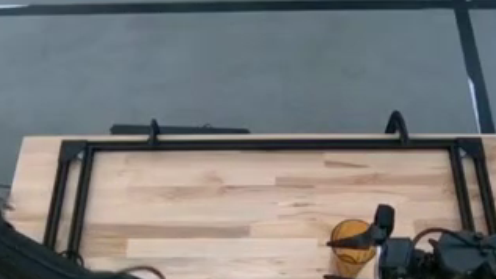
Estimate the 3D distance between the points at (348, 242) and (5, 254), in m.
0.483
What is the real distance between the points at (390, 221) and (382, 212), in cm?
1.9
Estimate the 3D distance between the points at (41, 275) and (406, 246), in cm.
48.8
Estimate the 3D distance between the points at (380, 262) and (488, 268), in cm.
15.3
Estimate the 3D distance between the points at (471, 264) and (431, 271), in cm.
8.4
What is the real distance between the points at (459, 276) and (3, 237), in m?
0.610
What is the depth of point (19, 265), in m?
0.633
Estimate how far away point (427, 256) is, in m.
0.752
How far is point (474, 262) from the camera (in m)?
0.664
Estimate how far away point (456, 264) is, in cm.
66.5
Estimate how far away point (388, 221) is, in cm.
77.0
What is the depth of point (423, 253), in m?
0.750
